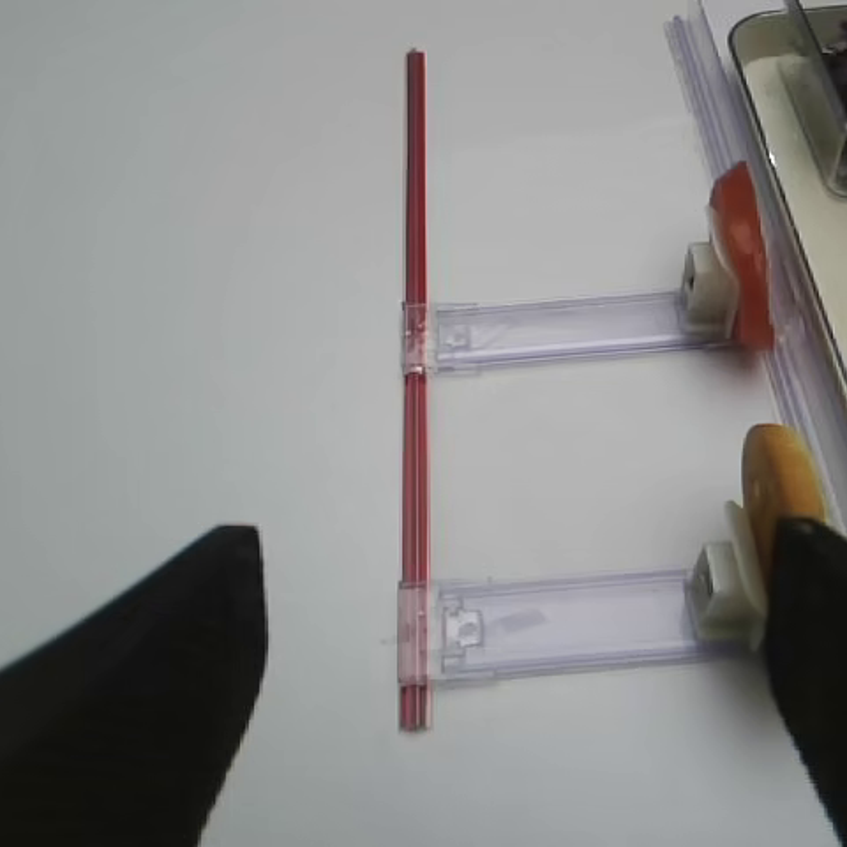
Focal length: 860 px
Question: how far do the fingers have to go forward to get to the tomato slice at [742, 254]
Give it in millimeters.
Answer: 248

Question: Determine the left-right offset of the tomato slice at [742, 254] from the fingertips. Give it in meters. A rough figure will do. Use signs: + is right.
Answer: 0.10

